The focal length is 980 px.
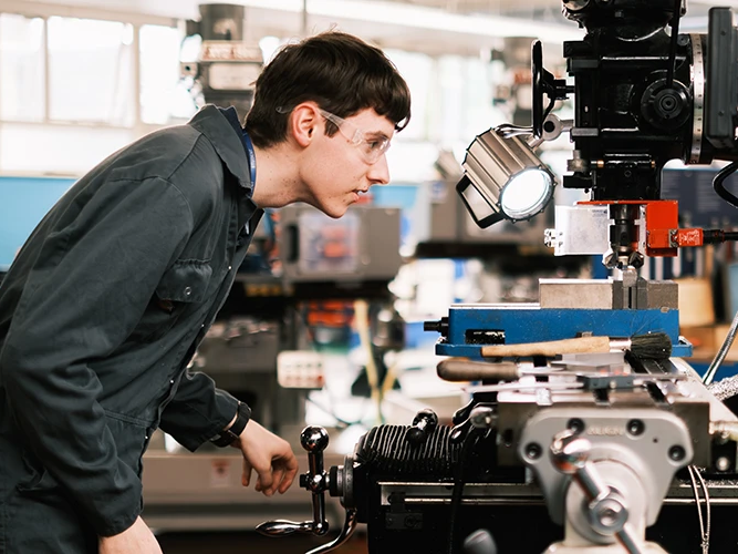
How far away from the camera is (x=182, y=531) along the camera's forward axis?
3.73 meters

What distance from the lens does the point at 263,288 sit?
3.67 metres

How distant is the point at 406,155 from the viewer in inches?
394

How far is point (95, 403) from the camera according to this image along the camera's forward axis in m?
1.23

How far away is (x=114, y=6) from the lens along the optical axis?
25.7 feet

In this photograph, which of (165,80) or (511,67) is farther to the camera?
(165,80)

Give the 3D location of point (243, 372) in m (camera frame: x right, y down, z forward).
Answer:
(-0.47, 0.36, 3.70)

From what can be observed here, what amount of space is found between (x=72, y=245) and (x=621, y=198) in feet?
2.69

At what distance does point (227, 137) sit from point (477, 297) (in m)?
5.16

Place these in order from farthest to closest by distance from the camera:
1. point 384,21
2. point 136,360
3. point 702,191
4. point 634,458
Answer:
1. point 384,21
2. point 702,191
3. point 136,360
4. point 634,458

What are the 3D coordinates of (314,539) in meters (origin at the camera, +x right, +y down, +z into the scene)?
(-0.20, 0.99, 3.70)

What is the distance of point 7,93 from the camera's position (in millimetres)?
7749

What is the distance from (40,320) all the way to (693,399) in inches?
30.5

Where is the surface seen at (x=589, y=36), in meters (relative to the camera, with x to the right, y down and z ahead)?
(0.34, -0.37, 1.50)

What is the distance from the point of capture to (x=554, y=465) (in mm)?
1043

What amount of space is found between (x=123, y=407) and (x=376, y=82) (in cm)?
60

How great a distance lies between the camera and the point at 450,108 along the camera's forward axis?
33.1ft

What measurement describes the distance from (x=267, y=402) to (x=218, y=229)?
7.92 ft

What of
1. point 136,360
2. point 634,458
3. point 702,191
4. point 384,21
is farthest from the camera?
point 384,21

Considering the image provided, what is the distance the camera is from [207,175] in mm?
1333

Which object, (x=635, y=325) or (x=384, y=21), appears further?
(x=384, y=21)

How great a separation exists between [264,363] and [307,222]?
0.58 m

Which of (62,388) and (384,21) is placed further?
(384,21)
